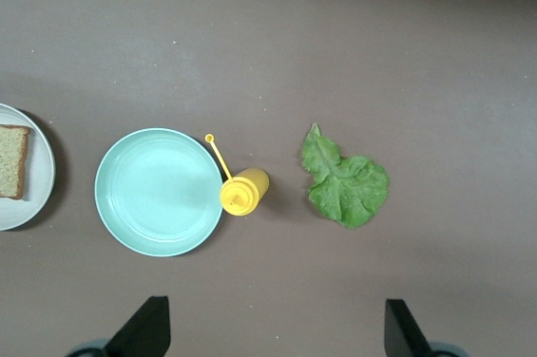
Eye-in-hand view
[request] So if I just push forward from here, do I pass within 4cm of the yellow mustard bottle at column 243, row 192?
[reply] no
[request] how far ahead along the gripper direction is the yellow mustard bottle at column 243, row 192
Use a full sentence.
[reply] Counting only the direction the gripper points, the yellow mustard bottle at column 243, row 192 is ahead of the jaw tips by 26.9cm.
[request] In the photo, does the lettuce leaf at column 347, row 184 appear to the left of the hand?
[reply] no
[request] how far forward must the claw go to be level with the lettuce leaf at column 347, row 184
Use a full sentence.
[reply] The approach depth from the fingertips to the lettuce leaf at column 347, row 184 is about 40.6cm.
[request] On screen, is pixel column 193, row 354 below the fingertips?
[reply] Yes.
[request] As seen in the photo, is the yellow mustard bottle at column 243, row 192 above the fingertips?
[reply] Yes.
